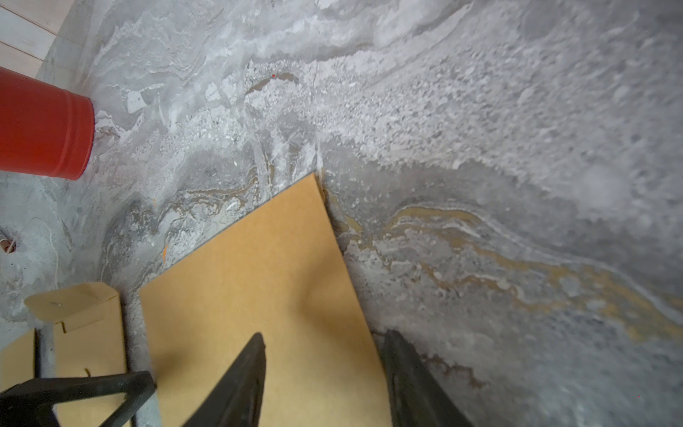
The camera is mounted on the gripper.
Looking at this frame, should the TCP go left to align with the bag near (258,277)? Yes
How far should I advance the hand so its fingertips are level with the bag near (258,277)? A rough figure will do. 4 cm
